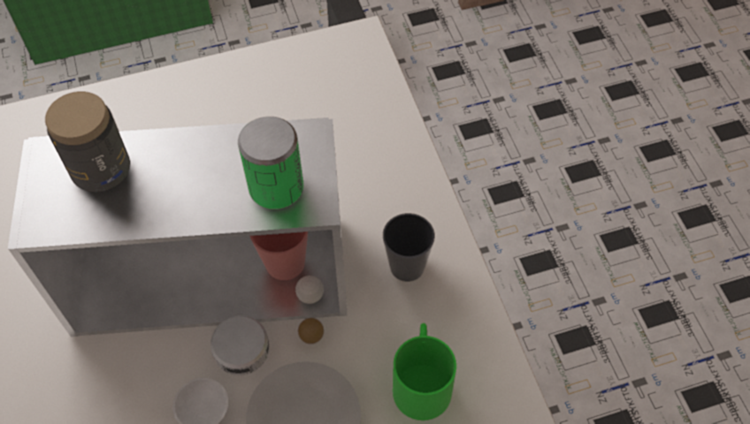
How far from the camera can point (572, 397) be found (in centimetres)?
230.4

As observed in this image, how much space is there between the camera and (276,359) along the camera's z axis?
1.369 m

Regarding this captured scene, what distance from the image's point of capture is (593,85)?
2.841 m

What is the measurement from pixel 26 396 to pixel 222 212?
44.5 centimetres

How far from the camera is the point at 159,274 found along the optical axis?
1.436 meters

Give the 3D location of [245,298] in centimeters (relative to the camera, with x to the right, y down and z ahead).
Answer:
(-20.1, 13.4, 141.2)

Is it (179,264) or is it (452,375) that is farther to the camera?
(179,264)

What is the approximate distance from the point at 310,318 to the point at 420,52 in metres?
1.708

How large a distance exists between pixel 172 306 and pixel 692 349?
1509 mm

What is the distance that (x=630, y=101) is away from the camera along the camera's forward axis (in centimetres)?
280.7

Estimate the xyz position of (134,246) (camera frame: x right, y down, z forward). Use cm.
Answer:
(-38.6, 5.6, 146.2)

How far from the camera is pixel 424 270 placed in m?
1.447

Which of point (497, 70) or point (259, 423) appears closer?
point (259, 423)

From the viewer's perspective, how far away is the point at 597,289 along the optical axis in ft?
8.088

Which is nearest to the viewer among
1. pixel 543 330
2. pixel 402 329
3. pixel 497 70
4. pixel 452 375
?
pixel 452 375

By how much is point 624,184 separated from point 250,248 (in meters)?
1.511

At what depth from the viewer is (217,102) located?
1.632 metres
